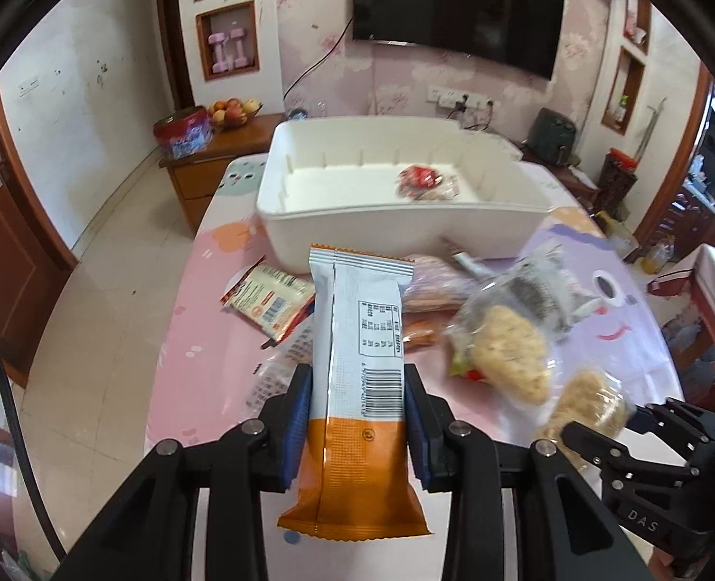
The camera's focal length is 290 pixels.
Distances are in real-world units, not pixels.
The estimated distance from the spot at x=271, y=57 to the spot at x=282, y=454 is 57.9 in.
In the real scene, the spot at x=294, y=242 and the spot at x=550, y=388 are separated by 10.1 in, point to point.
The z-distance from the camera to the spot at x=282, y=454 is 2.7 in.
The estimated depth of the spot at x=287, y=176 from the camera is 16.6 in.
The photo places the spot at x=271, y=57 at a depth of 38.1 in.
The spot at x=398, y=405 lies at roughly 3.8 in from the camera.
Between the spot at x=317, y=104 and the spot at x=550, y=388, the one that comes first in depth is the spot at x=550, y=388.
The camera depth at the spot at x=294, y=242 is 10.1 in.
